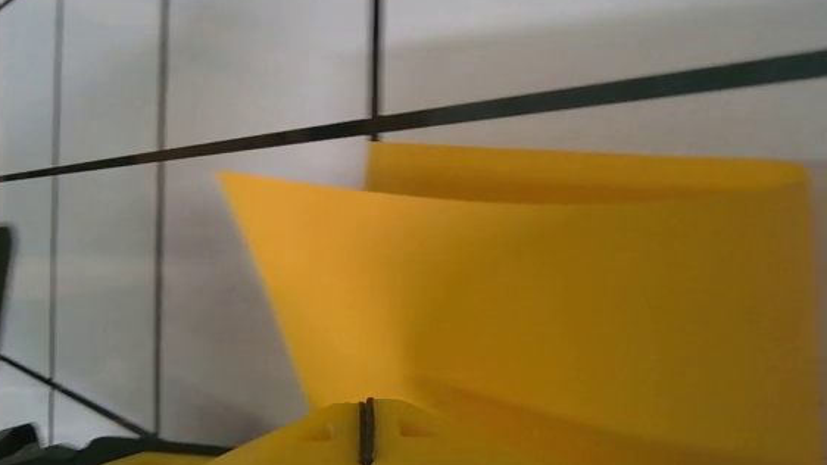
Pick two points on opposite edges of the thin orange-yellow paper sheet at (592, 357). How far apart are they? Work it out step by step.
Actual span ≈ 11.1 cm
Edges: (287, 343), (816, 368)
Apparent span = √((816 − 287)² + (368 − 343)²) = 530 px
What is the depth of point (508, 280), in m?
0.106
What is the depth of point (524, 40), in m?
0.110
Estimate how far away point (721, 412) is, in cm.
8.3
